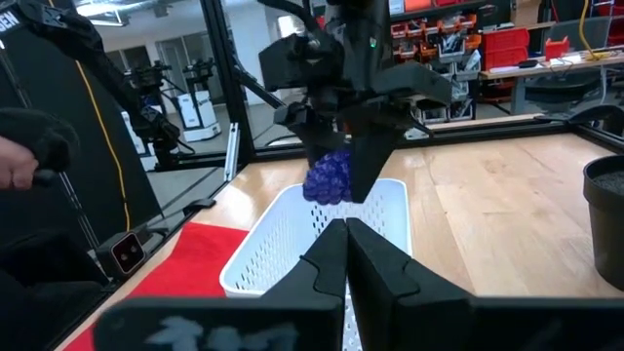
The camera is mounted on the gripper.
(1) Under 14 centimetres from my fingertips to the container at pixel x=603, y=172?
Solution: No
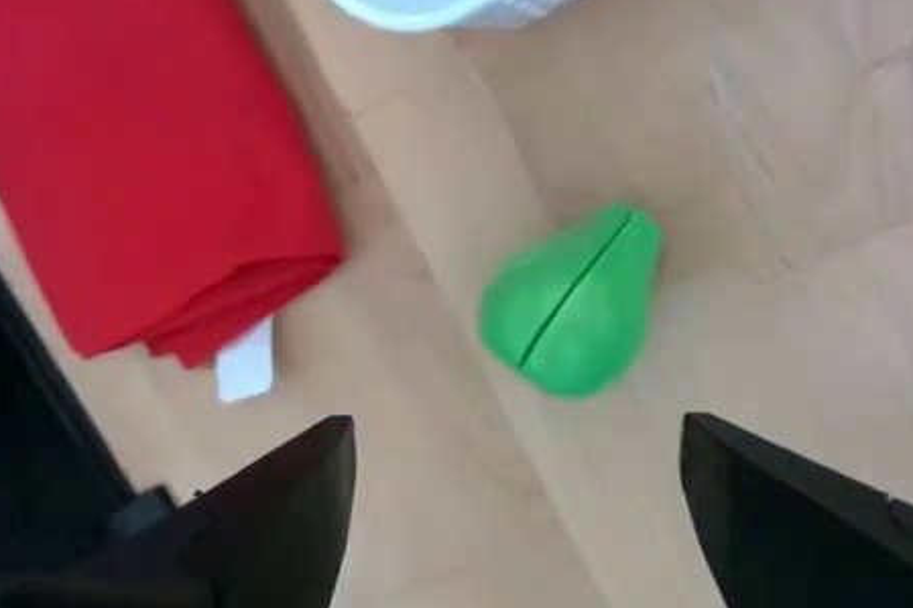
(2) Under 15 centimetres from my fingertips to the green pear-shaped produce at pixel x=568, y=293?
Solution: Yes
